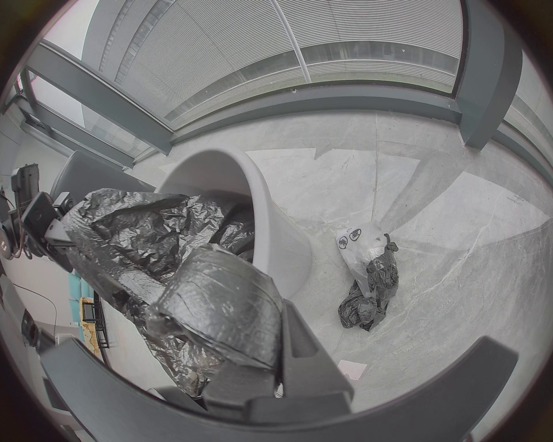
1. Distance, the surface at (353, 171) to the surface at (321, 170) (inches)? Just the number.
3.0
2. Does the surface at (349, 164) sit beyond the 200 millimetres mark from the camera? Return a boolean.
True
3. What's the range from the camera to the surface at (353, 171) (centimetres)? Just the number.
31.2
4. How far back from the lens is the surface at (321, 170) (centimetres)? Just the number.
34.6
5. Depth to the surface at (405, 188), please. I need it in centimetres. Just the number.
25.3
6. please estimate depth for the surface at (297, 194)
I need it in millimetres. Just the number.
356
